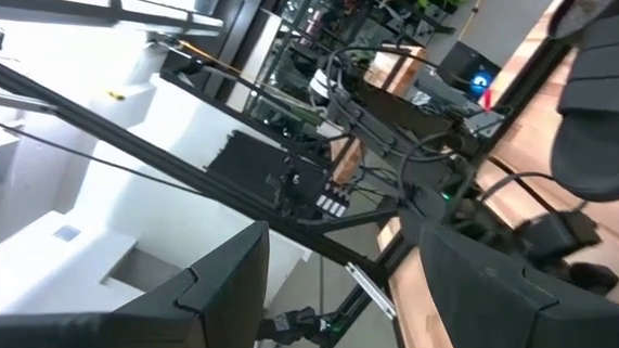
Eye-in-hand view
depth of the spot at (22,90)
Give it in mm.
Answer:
Roughly 702 millimeters.
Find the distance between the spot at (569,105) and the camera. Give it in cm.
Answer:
It's 29.8 centimeters away.
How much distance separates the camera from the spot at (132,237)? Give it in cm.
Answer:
It's 476.7 centimeters away.
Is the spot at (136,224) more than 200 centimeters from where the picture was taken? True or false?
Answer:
true
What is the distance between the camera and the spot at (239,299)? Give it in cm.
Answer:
That's 7.6 centimeters.
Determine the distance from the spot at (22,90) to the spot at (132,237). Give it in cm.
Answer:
Around 456.2 centimeters.
